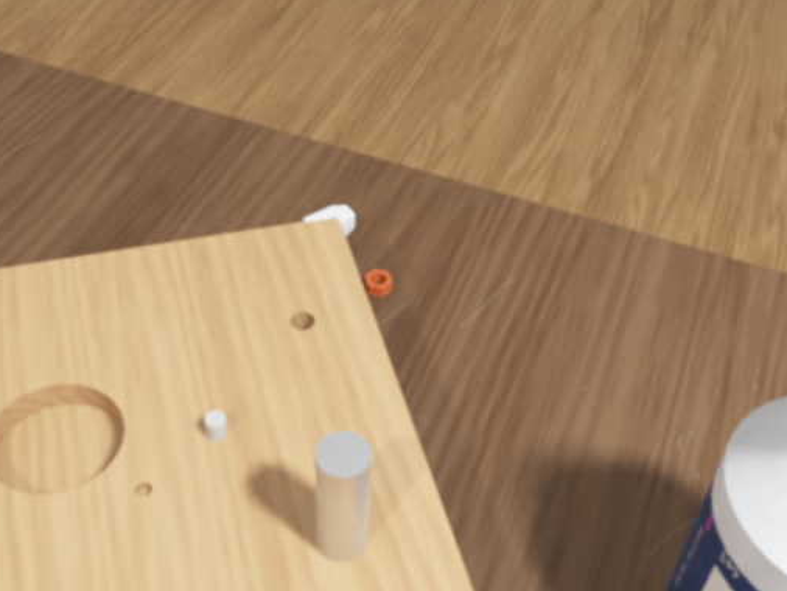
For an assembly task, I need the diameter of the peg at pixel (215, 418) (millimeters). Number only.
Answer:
6
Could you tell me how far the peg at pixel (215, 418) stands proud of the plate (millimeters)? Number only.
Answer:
7
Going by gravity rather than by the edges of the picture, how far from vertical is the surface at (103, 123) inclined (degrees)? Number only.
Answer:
90
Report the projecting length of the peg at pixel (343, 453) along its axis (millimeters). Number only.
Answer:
40
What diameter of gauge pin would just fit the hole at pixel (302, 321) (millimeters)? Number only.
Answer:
8
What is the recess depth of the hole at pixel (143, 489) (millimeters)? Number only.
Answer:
3
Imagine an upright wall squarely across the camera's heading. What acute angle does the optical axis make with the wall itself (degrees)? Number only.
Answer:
44
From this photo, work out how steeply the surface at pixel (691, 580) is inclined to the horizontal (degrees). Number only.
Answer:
90
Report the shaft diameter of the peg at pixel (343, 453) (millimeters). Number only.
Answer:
14
